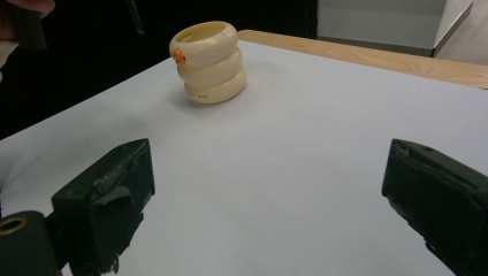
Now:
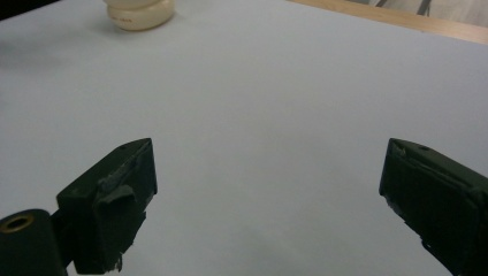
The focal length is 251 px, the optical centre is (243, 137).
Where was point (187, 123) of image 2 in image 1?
[274, 226]
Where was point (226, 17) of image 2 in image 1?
[298, 86]
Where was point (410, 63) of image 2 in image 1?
out of view
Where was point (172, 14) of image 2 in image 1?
[244, 85]
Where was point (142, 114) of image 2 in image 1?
[225, 210]
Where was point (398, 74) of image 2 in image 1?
out of view
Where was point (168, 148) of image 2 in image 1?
[258, 261]
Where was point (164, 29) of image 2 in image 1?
[236, 101]
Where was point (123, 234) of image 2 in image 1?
on the gripper
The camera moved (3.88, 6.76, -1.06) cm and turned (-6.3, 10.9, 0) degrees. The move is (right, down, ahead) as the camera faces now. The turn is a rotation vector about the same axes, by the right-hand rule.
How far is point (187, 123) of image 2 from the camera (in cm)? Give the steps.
Same point in image 1: (274, 226)
Lens distortion: small
With the camera's turn undone = (274, 226) rotated by (6.3, -10.9, 0) degrees = (226, 196)
Parallax in y = 196 − 123 = 73 px
Pixels from centre = 196 − 137 = 59 px
Depth = (focal length × move down − pixels from centre × move ahead) ÷ parallax = (251 × 6.76 − 59 × (-1.06)) ÷ 73 = (1696.76 − (-62.54)) ÷ 73 = 1759.3 ÷ 73 = 24.1 cm
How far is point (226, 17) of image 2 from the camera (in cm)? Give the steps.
Same point in image 1: (298, 86)
Lens distortion: small
With the camera's turn undone = (298, 86) rotated by (6.3, -10.9, 0) degrees = (250, 58)
Parallax in y = 58 − 17 = 41 px
Pixels from centre = 58 − 137 = -79 px
Depth = (focal length × move down − pixels from centre × move ahead) ÷ parallax = (251 × 6.76 − (-79) × (-1.06)) ÷ 41 = (1696.76 − 83.74) ÷ 41 = 1613.02 ÷ 41 = 39.3 cm
